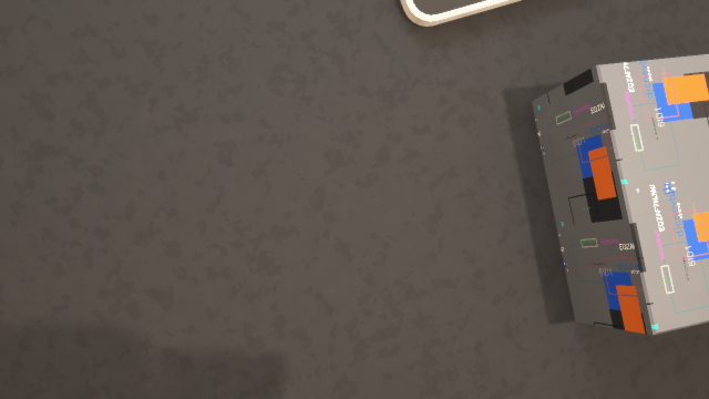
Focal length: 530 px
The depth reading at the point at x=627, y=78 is 19.5 centimeters.
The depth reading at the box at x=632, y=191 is 18.9 centimeters.
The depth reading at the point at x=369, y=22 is 22.6 centimeters.
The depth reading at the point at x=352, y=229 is 21.4 centimeters.
